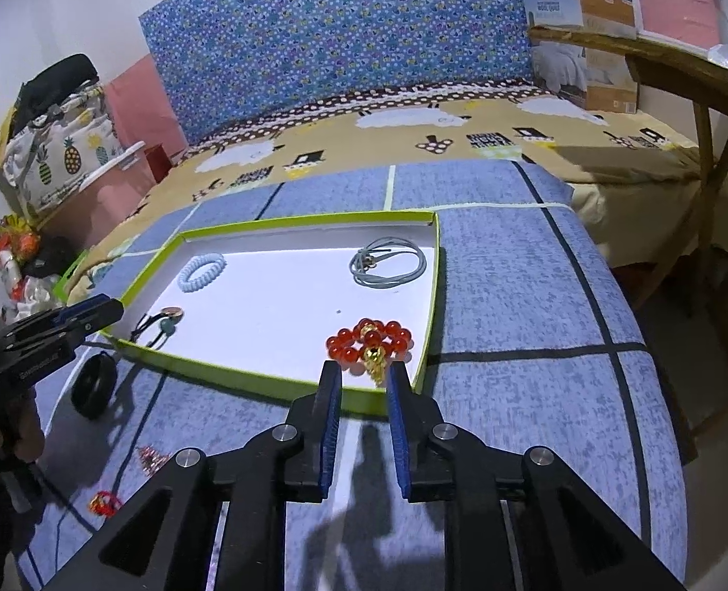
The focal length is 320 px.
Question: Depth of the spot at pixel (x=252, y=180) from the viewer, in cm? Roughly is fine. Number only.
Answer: 65

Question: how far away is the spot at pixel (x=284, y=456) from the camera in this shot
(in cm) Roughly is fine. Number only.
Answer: 7

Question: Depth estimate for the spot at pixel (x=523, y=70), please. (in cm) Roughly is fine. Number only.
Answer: 100

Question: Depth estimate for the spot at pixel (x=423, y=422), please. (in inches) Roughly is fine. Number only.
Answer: 3

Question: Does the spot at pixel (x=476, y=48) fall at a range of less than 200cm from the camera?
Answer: yes

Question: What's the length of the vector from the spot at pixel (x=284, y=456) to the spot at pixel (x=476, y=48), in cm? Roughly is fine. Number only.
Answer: 149

